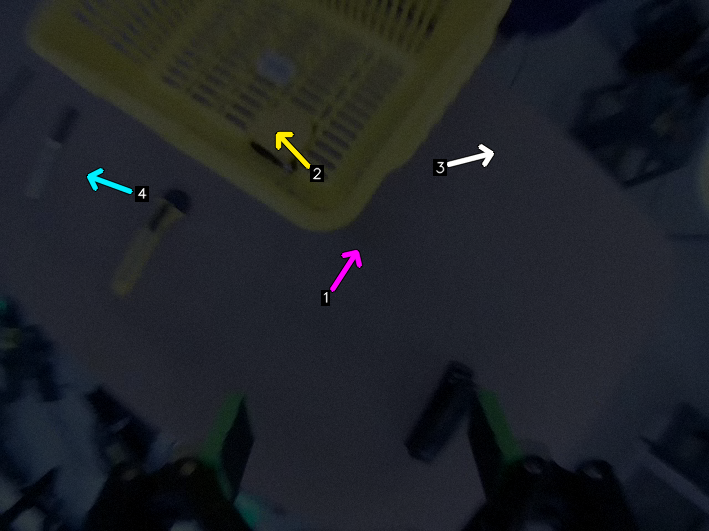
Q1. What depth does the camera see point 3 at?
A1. 16.9 in

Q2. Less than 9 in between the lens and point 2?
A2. no

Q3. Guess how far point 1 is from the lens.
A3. 17.1 in

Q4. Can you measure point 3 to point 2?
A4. 9.4 in

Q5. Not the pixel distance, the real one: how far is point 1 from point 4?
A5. 13.8 in

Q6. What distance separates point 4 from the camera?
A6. 16.4 in

